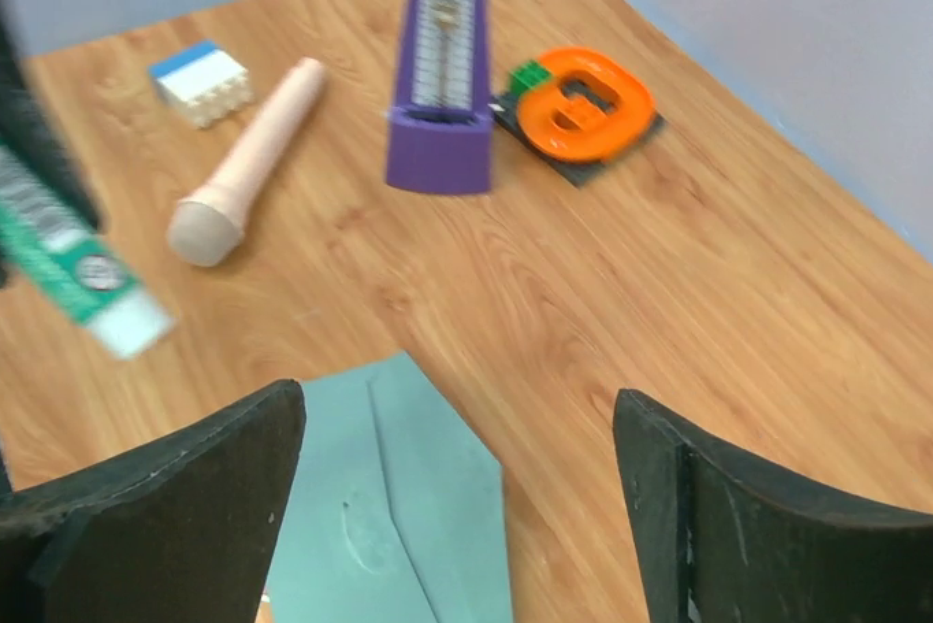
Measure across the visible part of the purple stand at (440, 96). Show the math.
True size ~ 7.6 cm
Edges: (393, 94), (490, 99)
Size in pixels = sqrt((490 - 393)**2 + (99 - 94)**2) = 97 px
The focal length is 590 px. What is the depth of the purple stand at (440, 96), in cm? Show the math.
Distance = focal length * true size / size in pixels = 590 * 7.6 / 97 = 46.2 cm
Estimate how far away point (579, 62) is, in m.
0.570
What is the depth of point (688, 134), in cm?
57.7
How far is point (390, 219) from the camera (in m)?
0.494
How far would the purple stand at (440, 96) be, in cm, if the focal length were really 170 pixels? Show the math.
Distance = focal length * true size / size in pixels = 170 * 7.6 / 97 = 13.3 cm
